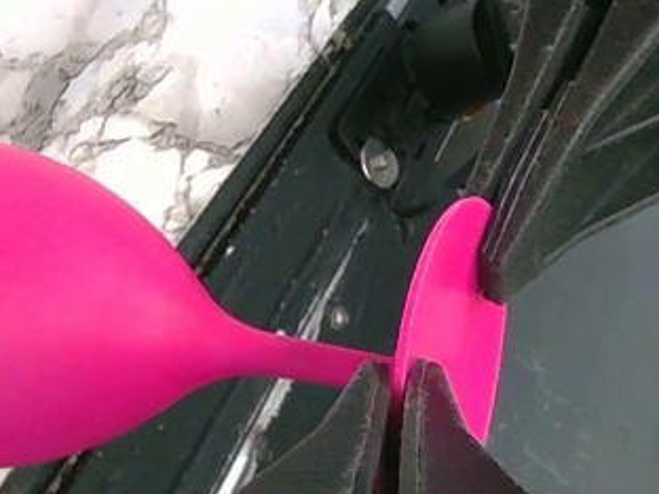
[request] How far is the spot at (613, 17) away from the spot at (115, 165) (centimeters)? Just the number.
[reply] 26.8
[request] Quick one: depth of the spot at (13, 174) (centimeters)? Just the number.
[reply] 18.5
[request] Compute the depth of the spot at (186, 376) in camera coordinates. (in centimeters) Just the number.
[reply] 18.0
